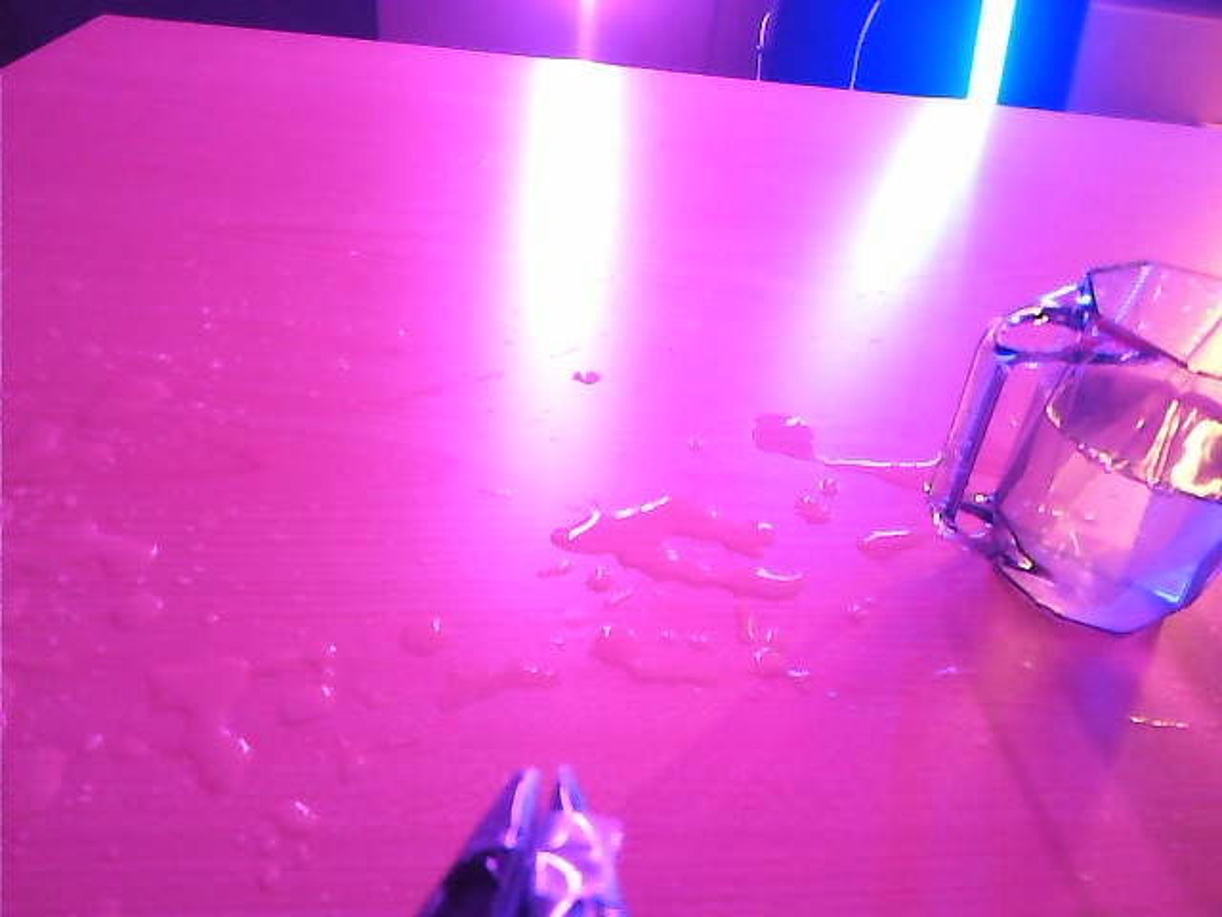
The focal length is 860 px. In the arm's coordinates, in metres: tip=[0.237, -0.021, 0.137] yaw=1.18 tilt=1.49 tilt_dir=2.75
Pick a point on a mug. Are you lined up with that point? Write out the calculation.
Mug: pixel (1108, 470)
Going straight down, the gripper lands: below the picture
Offset right in the picture ≈ 0.155 m
Offset up in the picture ≈ 0.158 m
Picture right, in the arm's axes = (cos(yaw), sin(yaw)) = (cos(1.18), sin(1.18)) = (0.381, 0.925)
Picture up, in the arm's axes = (-sin(yaw), cos(yaw)) = (-0.925, 0.381)
Move = offset right × picture right + offset up × picture up = 0.155 × (0.381, 0.925) + 0.158 × (-0.925, 0.381) = (-0.087, 0.204) m
Goal = tip + move = (0.237, -0.021) + (-0.087, 0.204) = (0.150, 0.183) m
Length of the move = √((-0.087)² + 0.204²) = 0.222 m
Lined up (within 0.02 m)? 0.222 ≥ 0.02, so no
